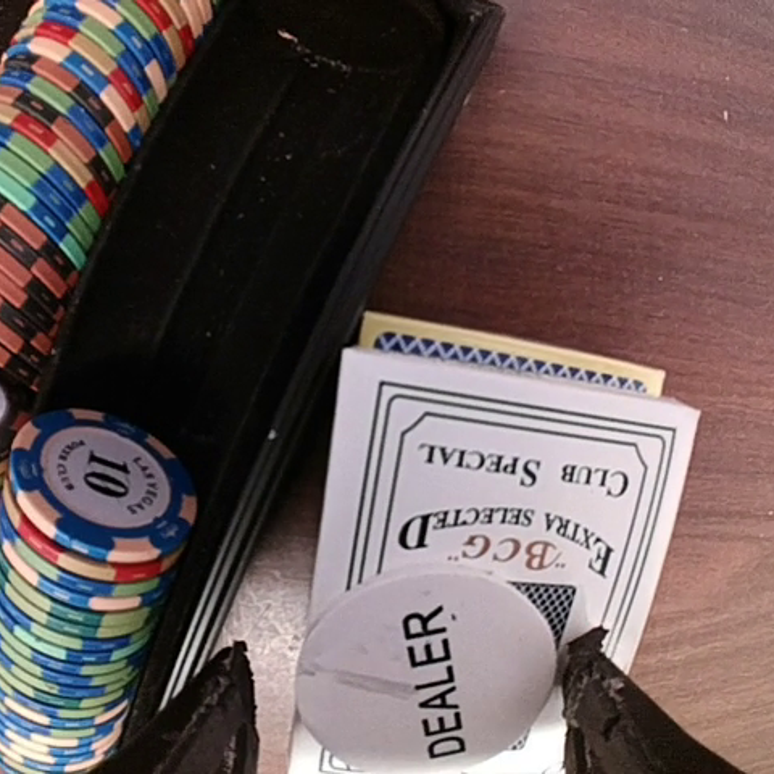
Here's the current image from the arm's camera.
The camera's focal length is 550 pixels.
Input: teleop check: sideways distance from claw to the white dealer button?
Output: right by 4 mm
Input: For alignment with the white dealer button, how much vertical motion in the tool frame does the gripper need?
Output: up by 7 mm
